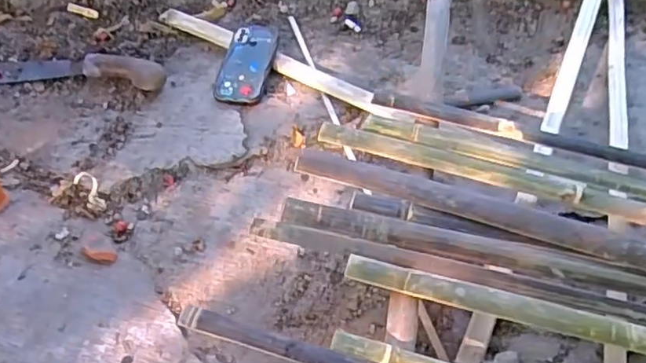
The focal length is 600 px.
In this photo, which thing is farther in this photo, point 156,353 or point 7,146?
point 7,146

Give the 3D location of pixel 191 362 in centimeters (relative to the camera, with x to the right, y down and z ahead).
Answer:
(-15.7, 21.5, 69.7)

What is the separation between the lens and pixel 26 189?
2.855ft

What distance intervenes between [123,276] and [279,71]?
1.481 ft

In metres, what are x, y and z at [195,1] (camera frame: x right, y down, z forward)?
(-0.245, -0.345, 1.155)

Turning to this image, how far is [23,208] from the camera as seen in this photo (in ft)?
2.759

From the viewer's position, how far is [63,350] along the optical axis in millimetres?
688

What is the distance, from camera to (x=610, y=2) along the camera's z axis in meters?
1.090

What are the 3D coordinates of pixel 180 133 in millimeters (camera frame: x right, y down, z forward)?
(-226, -75, 946)

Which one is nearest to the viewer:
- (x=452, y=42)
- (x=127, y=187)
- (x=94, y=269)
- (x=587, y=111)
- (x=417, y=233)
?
(x=417, y=233)

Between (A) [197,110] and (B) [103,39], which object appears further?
(B) [103,39]

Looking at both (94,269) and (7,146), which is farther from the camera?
(7,146)

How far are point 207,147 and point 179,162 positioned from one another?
1.98 inches

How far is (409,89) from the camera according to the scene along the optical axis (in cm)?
102.7

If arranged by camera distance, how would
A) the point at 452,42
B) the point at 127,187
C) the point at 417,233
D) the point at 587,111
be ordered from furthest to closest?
the point at 452,42 > the point at 587,111 > the point at 127,187 > the point at 417,233

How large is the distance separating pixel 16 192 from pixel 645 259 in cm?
83.4

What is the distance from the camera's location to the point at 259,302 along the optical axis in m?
0.758

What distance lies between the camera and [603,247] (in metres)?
0.703

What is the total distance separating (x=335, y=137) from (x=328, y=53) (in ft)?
1.062

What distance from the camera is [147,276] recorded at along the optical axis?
0.780m

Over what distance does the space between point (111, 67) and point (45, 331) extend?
1.618 ft

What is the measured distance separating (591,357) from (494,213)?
7.66 inches

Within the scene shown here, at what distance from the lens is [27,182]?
880 millimetres
